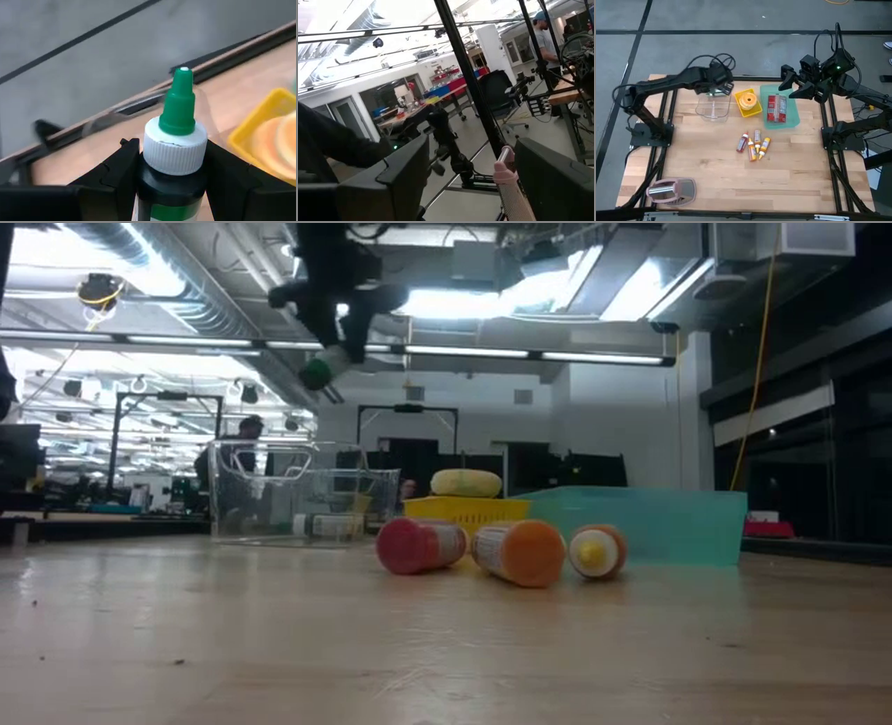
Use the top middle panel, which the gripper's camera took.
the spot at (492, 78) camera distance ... 3.49 m.
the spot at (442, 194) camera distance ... 2.71 m.
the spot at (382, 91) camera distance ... 4.98 m.
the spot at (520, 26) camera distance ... 5.31 m.
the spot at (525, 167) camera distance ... 0.09 m.
